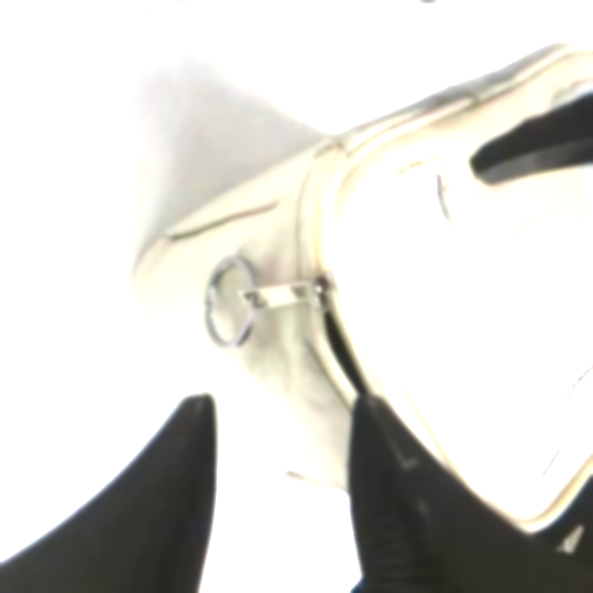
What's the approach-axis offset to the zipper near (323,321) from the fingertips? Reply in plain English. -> Along the tool axis, the zipper near (323,321) sits beyond the tool tip by 5.0 cm.
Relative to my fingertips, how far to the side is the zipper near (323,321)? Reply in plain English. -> Laterally, the zipper near (323,321) lies away from the gripper tips by 1.2 cm to the right.
